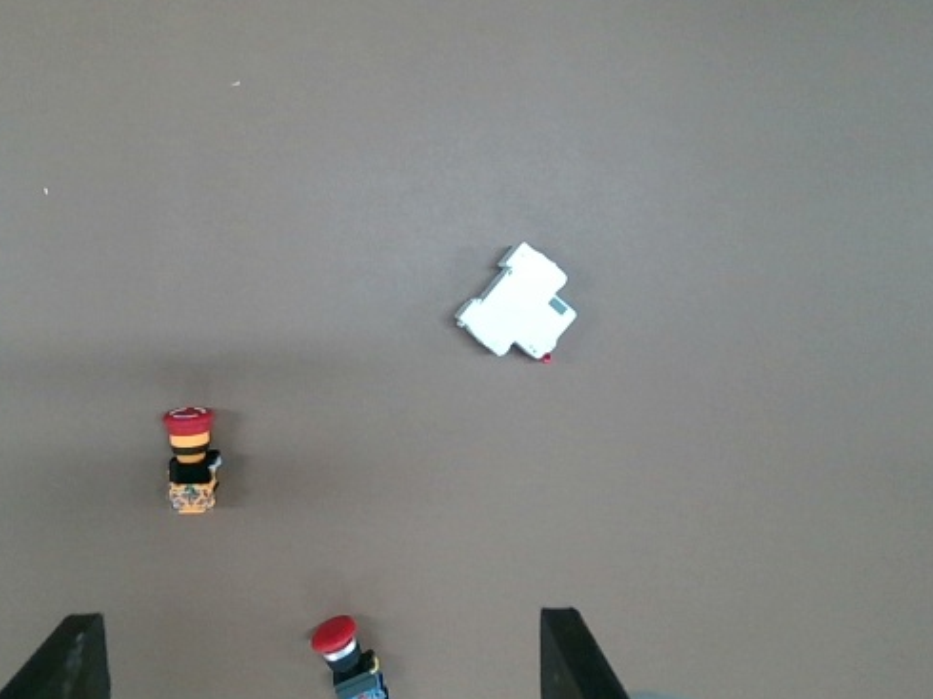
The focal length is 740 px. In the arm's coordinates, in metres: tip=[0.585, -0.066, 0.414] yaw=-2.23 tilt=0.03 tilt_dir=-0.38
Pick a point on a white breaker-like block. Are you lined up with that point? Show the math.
White breaker-like block: pixel (522, 313)
Where the gripper would land: (357, 386)
Error right in the image ≈ 0.121 m
Error up in the image ≈ 0.057 m
Image right, in the arm's axes = (cos(yaw), sin(yaw)) = (cos(-2.23), sin(-2.23)) = (-0.612, -0.790)
Image up, in the arm's axes = (-sin(yaw), cos(yaw)) = (0.790, -0.612)
Move = error right · image right + error up · image up = 0.121 · (-0.612, -0.790) + 0.057 · (0.790, -0.612) = (-0.029, -0.130) m
New position = tip + move = (0.585, -0.066) + (-0.029, -0.130) = (0.556, -0.196) m
Distance to move = √((-0.029)² + (-0.130)²) = 0.133 m
Lined up (within 0.02 m)? 0.133 ≥ 0.02, so no
